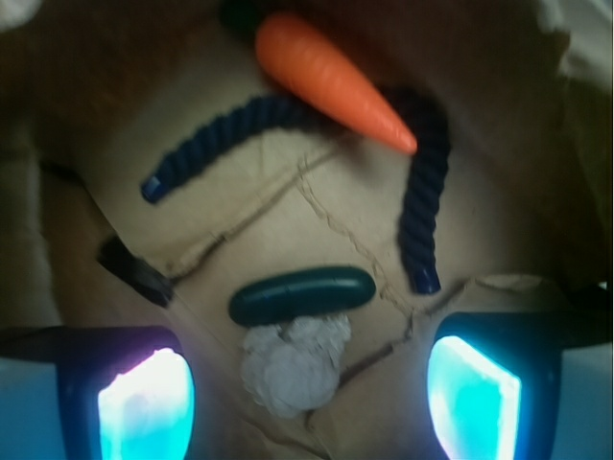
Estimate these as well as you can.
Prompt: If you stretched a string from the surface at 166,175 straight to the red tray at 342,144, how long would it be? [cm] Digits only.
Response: no red tray in view

Prompt: What's the straight distance from the surface at 32,22 over to the surface at 439,120? [cm] Digits only.
Response: 20

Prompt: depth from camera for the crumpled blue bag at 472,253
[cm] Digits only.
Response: not visible

Prompt: Tell me how far into the scene the surface at 389,231 sits, measured from the camera. [cm] Digits only.
Response: 18

Prompt: Is the brown bag at 87,144 more distant from the camera than 30 cm? (Y/N)
Response: N

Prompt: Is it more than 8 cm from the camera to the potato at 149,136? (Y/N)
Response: no potato in this image

